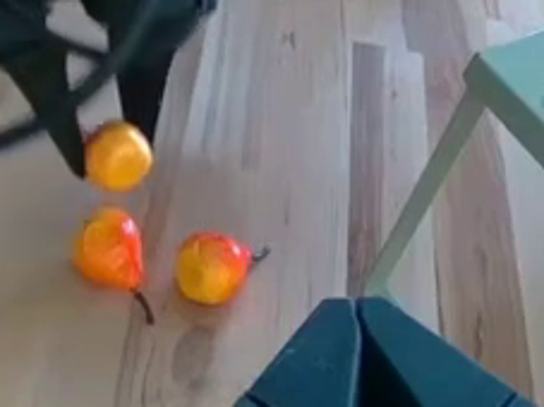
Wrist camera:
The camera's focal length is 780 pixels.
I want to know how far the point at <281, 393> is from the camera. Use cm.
about 7.4 centimetres
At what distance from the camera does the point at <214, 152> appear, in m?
about 0.402 metres
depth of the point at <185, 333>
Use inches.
about 13.3 inches
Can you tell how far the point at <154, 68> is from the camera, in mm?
about 336 millimetres
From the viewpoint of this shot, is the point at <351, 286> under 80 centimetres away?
yes
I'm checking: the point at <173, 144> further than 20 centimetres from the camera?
yes
